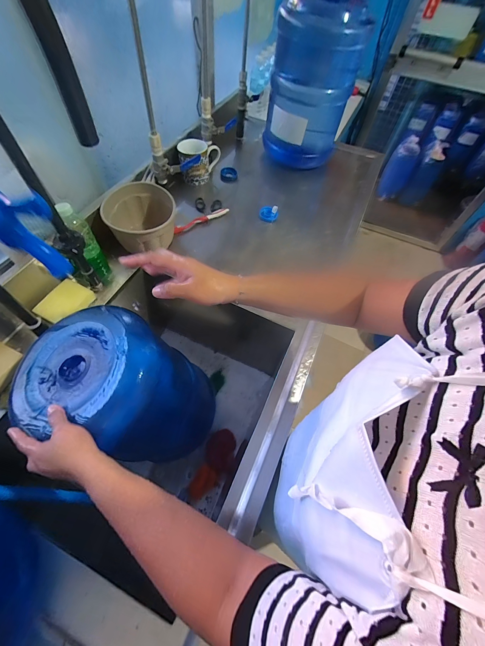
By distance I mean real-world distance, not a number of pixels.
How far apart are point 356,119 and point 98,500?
91.27 inches

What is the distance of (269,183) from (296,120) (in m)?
0.217

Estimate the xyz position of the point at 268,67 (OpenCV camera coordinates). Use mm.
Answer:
(108, -1052, 1086)

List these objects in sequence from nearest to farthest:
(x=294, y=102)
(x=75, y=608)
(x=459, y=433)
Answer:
(x=459, y=433), (x=75, y=608), (x=294, y=102)

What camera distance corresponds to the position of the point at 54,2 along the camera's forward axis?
56.5 cm

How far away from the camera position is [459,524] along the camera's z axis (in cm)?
16.4

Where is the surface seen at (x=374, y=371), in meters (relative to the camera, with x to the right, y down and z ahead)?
(0.150, 0.055, 0.299)

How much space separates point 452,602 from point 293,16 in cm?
104.7

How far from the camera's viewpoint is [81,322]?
0.463 m

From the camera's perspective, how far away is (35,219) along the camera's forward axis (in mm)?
549

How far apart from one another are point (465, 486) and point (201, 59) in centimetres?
123.8

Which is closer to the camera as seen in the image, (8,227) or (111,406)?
(8,227)

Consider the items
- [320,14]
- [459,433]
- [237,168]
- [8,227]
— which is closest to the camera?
[459,433]

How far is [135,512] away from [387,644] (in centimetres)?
25.8

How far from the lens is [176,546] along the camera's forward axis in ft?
0.928

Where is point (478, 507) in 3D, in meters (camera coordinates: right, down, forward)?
(0.145, 0.113, 0.162)

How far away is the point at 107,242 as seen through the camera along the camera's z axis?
0.658m

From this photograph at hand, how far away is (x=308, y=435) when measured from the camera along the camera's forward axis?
1.224 ft

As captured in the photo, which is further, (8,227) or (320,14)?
(320,14)

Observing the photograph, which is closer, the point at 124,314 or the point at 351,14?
the point at 124,314

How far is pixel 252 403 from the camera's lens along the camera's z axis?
2.814 ft

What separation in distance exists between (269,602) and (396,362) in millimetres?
252

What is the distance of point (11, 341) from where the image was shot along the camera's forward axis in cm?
55.1
